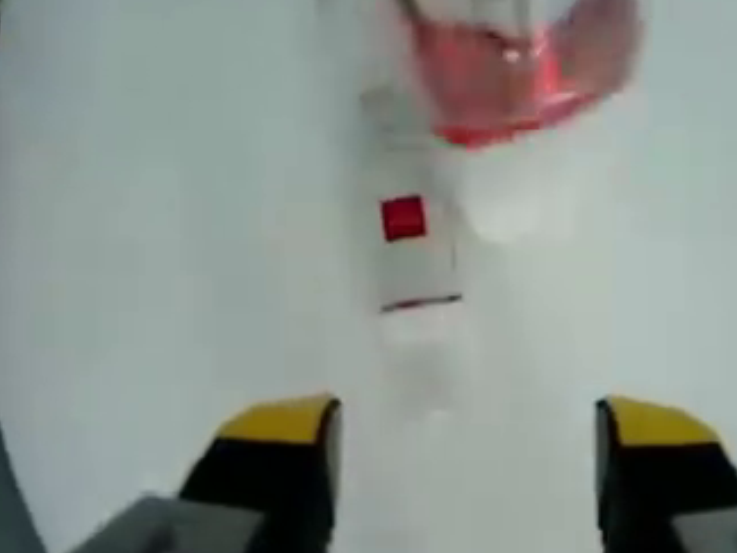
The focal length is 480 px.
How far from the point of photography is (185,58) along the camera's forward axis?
23.7cm

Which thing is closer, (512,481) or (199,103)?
(512,481)

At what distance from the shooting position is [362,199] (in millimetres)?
197

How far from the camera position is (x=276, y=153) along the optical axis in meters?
0.211

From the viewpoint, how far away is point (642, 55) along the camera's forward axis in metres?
0.164

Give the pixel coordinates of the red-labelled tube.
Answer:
[408, 249]

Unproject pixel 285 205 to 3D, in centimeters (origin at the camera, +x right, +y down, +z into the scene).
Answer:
(-3.7, -3.0, 20.7)

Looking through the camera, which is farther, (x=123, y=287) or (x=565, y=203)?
(x=123, y=287)

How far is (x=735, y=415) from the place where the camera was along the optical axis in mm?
144

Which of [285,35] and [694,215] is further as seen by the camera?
[285,35]

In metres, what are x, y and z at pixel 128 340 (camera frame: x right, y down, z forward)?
(-0.128, 0.038, 0.230)

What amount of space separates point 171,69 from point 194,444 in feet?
0.652

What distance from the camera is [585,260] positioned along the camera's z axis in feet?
0.551

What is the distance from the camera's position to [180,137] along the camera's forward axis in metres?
0.230

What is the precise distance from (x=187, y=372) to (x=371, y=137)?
140 mm

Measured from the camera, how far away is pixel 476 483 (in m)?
0.174

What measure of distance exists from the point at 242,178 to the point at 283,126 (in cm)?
3.1

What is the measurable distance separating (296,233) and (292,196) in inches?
0.65
